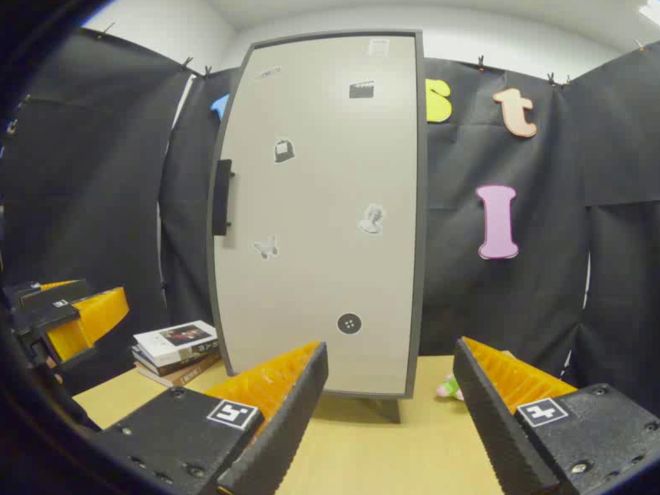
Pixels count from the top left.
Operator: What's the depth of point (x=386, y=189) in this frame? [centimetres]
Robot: 40.9
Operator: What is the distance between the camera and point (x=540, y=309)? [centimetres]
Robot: 81.4
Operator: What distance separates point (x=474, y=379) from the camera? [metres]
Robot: 0.097
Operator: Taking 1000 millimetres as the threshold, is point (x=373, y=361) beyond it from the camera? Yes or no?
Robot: No
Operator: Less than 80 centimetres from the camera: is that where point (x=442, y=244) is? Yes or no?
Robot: No
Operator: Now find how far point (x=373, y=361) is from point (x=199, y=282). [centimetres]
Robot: 95.8
